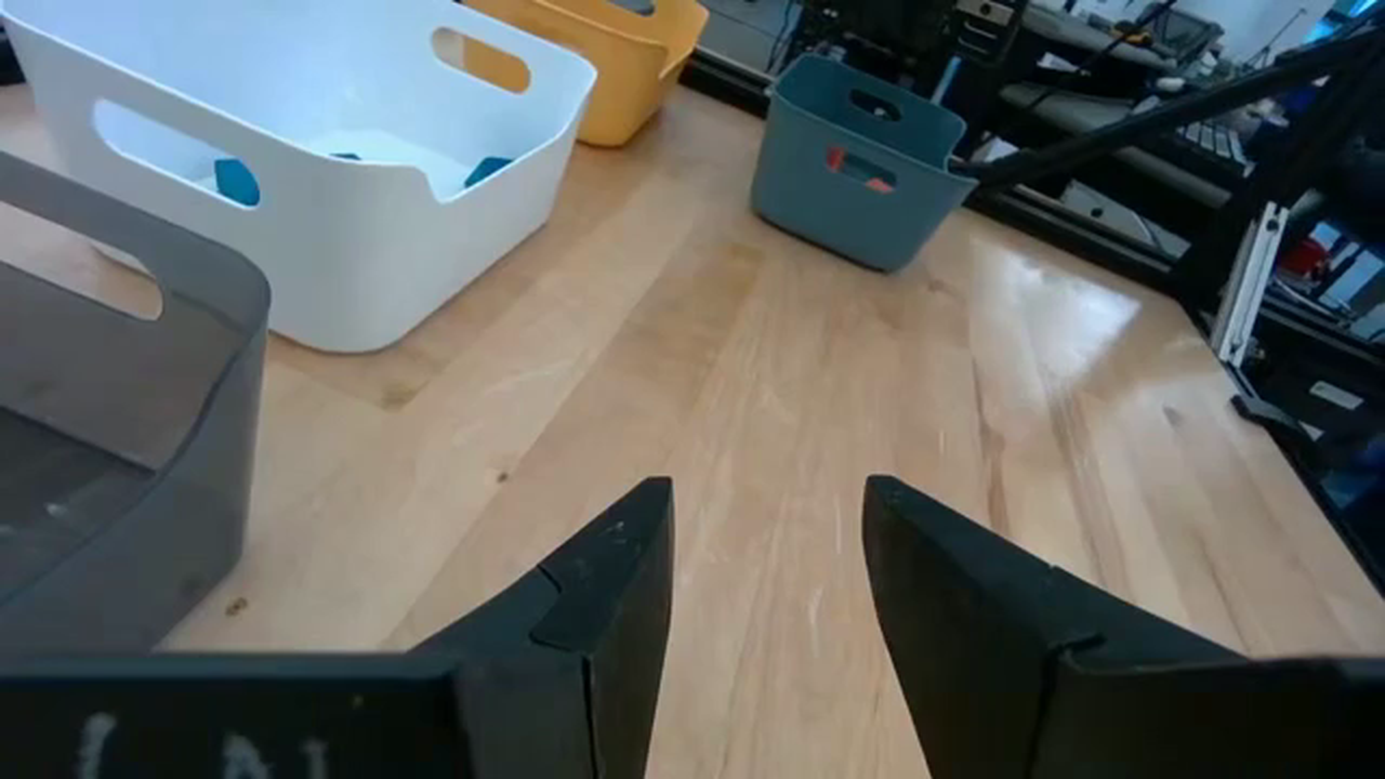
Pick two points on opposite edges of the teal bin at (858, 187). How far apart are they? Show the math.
Real size ≈ 12.7 cm
Opposite edges: (767, 125), (952, 208)
Size in the image = √((952 - 767)² + (208 - 125)²) = 203 px
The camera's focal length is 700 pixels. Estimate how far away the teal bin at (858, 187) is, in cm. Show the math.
Depth = focal length × real size / size in the image = 700 × 12.7 / 203 = 43.8 cm
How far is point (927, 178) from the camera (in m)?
0.42
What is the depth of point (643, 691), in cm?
8.2
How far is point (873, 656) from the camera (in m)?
0.23
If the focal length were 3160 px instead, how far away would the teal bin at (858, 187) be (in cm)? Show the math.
Depth = focal length × real size / size in the image = 3160 × 12.7 / 203 = 197.7 cm
